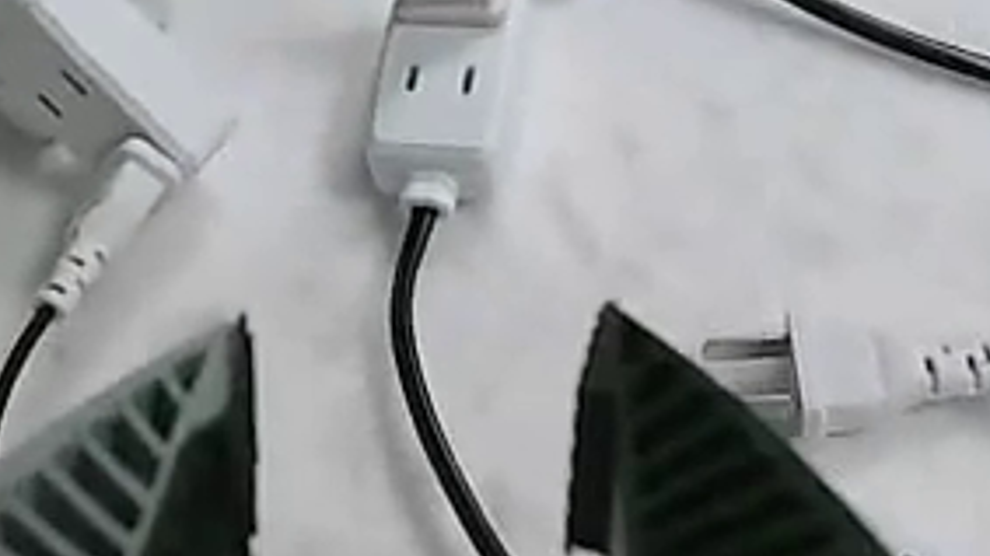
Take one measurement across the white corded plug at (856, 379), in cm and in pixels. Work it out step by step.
Physical span ≈ 1.9 cm
Edge pixels: (850, 430), (863, 326)
Span in the image = √((863 − 850)² + (430 − 326)²) = 105 px
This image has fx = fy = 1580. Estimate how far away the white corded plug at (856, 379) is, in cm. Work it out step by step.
Distance = focal length × physical span / span in the image = 1580 × 1.9 / 105 = 28.6 cm
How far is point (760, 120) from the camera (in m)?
0.34
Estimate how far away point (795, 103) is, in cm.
33.7
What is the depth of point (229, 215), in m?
0.34
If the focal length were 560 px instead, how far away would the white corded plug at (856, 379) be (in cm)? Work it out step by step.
Distance = focal length × physical span / span in the image = 560 × 1.9 / 105 = 10.1 cm
